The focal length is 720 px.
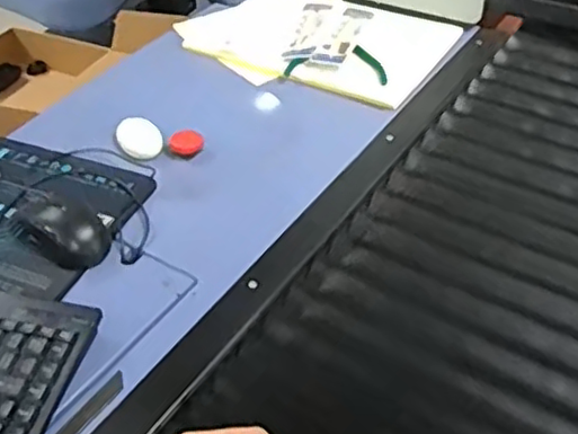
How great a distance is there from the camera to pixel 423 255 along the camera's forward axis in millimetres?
694

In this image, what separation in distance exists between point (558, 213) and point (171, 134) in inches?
17.09

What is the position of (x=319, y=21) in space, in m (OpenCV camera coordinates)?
(0.042, -0.277, 1.037)

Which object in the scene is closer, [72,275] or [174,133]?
[72,275]

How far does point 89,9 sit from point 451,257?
125.3 centimetres

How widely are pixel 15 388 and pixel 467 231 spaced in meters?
0.437

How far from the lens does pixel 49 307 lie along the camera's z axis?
0.592m

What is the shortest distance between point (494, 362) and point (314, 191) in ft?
0.841

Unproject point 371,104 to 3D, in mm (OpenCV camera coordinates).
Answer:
(100, -139, 904)

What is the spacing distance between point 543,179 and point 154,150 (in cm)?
43.0

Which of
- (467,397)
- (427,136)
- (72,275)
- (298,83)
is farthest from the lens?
(298,83)

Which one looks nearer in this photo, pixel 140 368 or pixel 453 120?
pixel 140 368

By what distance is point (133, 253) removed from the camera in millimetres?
676

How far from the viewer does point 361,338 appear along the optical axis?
0.609 metres

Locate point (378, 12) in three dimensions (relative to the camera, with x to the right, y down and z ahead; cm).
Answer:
(13.0, -30.2, 108.6)

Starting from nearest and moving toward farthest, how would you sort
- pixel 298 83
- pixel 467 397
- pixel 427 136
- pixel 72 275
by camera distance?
pixel 467 397, pixel 72 275, pixel 427 136, pixel 298 83

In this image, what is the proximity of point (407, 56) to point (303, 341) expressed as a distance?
51.7 centimetres

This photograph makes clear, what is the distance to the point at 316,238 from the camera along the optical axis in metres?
0.707

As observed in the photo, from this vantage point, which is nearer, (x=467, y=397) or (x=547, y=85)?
(x=467, y=397)

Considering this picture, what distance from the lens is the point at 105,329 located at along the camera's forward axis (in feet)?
1.958

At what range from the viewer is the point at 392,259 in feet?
2.264

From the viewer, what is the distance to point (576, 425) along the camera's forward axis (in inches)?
22.12

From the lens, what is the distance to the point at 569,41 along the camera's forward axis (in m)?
1.049
